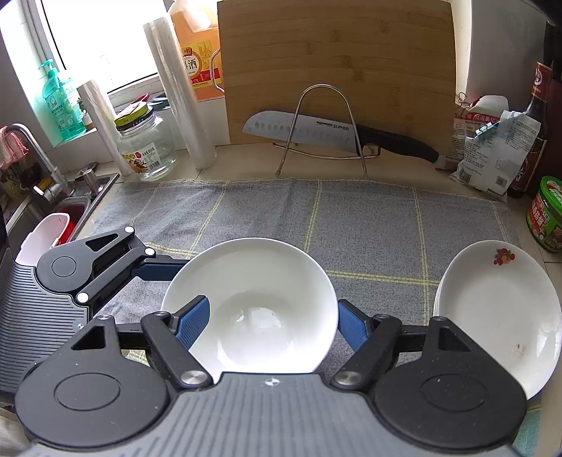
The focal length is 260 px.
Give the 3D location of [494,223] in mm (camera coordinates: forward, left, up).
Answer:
(281, -330, 27)

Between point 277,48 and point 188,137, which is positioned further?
point 188,137

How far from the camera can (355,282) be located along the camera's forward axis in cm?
27.9

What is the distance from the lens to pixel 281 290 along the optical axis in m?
0.16

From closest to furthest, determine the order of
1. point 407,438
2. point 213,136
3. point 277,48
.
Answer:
point 407,438, point 277,48, point 213,136

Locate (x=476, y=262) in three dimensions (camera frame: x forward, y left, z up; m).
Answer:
(0.223, -0.227, -0.023)

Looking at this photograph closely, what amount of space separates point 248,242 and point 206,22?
44.6 cm

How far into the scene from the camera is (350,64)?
291 millimetres

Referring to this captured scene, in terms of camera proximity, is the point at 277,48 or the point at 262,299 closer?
the point at 262,299

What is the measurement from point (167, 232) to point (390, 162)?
0.38 metres

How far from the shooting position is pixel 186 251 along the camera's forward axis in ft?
1.14

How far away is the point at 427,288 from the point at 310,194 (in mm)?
209

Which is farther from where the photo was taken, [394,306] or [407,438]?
[394,306]

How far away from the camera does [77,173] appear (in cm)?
65.0

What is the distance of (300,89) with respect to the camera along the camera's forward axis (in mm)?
330

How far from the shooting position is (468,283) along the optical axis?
0.724 feet

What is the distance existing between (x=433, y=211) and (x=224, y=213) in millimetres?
307

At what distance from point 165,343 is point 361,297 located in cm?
23.6

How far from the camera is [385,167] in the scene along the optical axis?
1.277ft

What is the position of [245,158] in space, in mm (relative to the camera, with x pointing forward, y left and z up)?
(472, 49, 157)

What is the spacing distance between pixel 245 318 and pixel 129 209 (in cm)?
38.6

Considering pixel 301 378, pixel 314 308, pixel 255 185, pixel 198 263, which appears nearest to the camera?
pixel 301 378

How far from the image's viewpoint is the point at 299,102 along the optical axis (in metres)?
0.32
